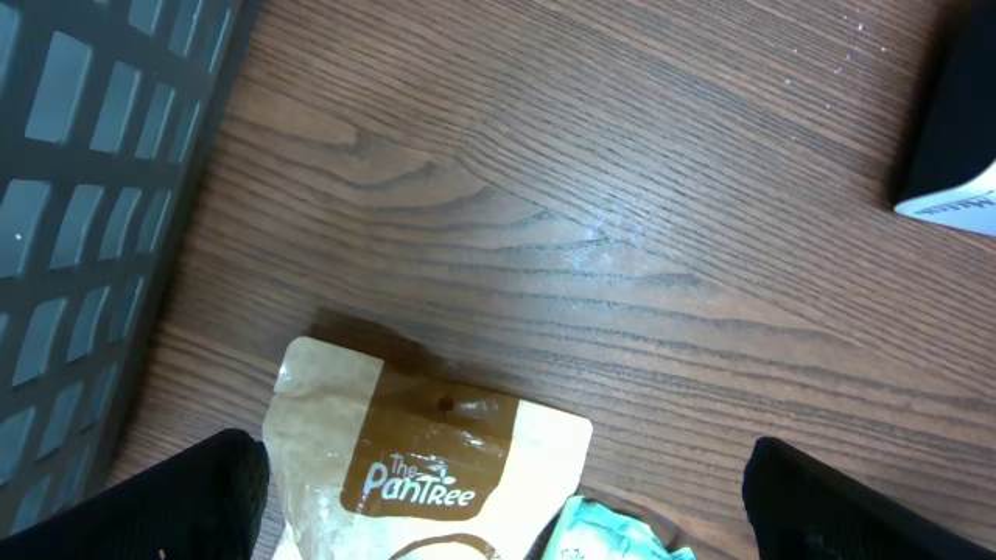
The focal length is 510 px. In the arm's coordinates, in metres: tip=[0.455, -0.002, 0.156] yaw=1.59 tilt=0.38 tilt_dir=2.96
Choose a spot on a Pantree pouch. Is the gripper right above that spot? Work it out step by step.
Pantree pouch: pixel (427, 465)
Spot straight below the gripper: (473, 322)
Offset right in the picture ~ -0.021 m
Offset up in the picture ~ -0.060 m
Picture right, in the arm's axes = (cos(yaw), sin(yaw)) = (cos(1.59), sin(1.59)) = (-0.019, 1.000)
Picture up, in the arm's axes = (-sin(yaw), cos(yaw)) = (-1.000, -0.019)
Move = offset right * picture right + offset up * picture up = -0.021 * (-0.019, 1.000) + (-0.060) * (-1.000, -0.019) = (0.060, -0.020) m
Target = tip + move = (0.455, -0.002) + (0.060, -0.020) = (0.515, -0.022) m
Length of the move = sqrt(0.060**2 + (-0.020)**2) = 0.063 m
Lined up (within 0.02 m)? 0.063 >= 0.02, so no
